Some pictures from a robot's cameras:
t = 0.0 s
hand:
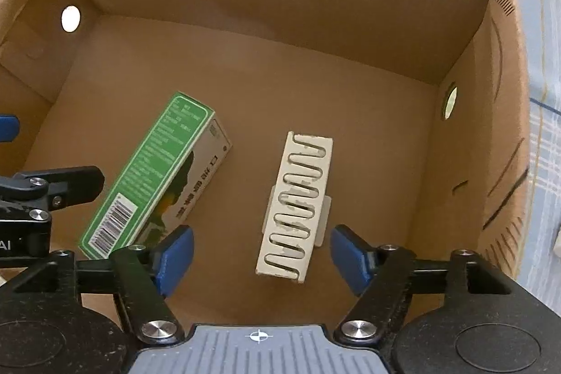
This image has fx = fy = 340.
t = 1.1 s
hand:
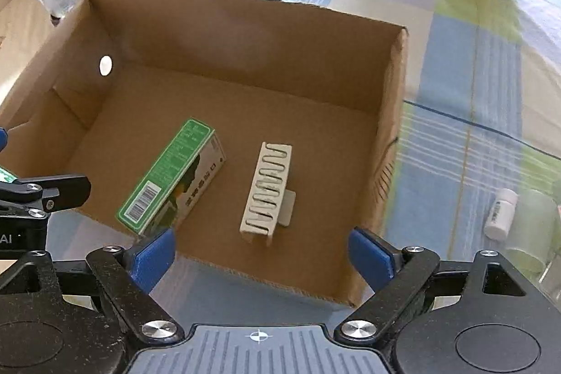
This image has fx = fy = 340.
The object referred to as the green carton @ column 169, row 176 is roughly 4.5 in long.
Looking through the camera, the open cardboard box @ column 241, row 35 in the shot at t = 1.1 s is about 12.4 in away.
